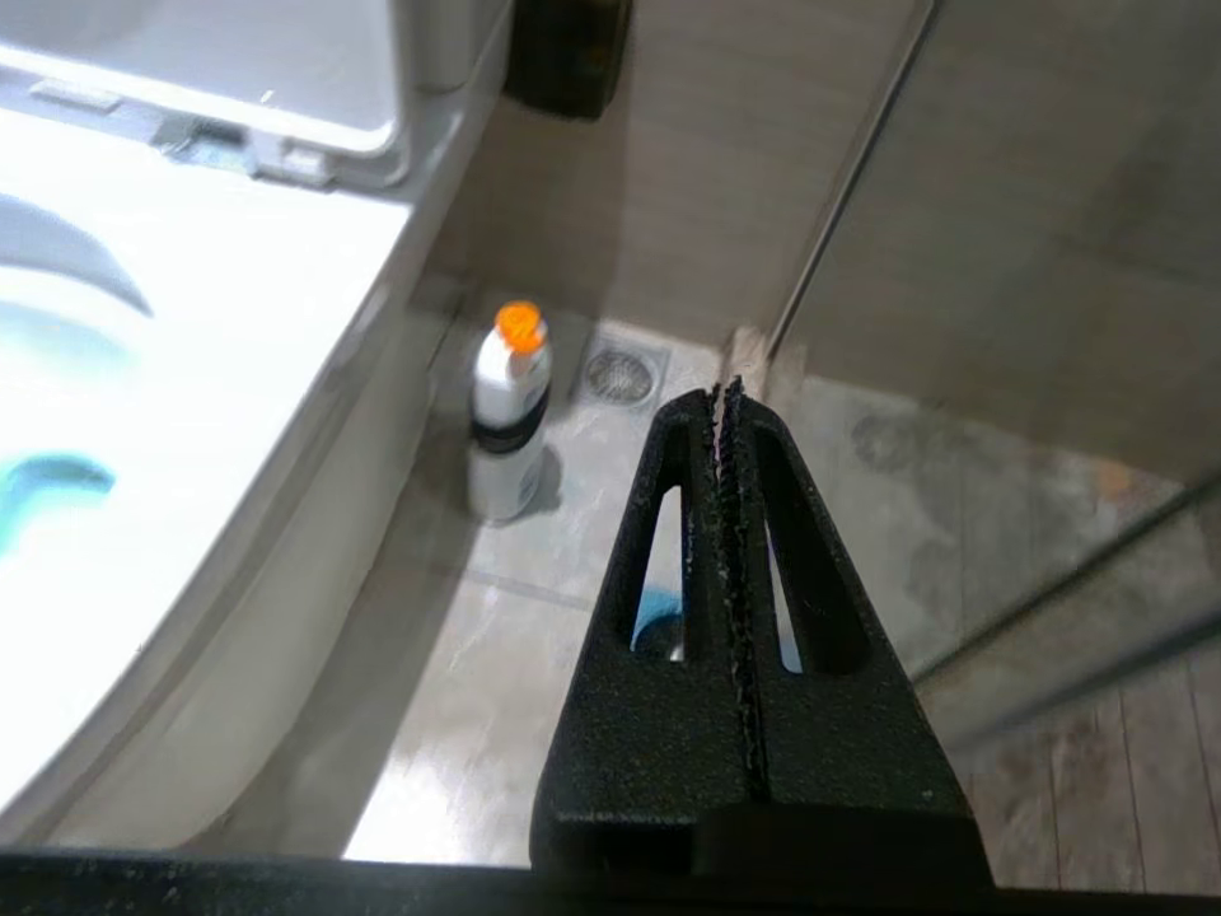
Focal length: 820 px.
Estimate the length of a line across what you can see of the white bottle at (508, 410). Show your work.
Real span ~ 6.3 cm
Edges: (471, 407), (543, 414)
Apparent span = sqrt((543 - 471)**2 + (414 - 407)**2) = 72 px
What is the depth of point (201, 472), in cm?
37.1
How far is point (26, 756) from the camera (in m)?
0.299
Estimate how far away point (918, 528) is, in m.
0.896
